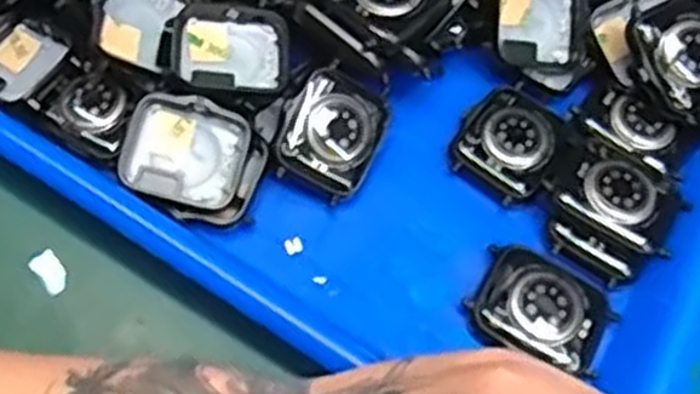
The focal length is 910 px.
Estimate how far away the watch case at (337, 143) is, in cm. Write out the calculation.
Opposite edges: (362, 86), (301, 179)
Actual size: about 4.1 cm
Apparent size = sqrt((362 - 301)^2 + (179 - 86)^2) = 111 px
Distance from the camera = focal length * actual size / apparent size = 910 * 4.1 / 111 = 33.6 cm
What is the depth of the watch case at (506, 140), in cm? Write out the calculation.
Opposite edges: (464, 117), (548, 176)
Actual size: about 3.9 cm
Apparent size = sqrt((548 - 464)^2 + (176 - 117)^2) = 103 px
Distance from the camera = focal length * actual size / apparent size = 910 * 3.9 / 103 = 34.5 cm
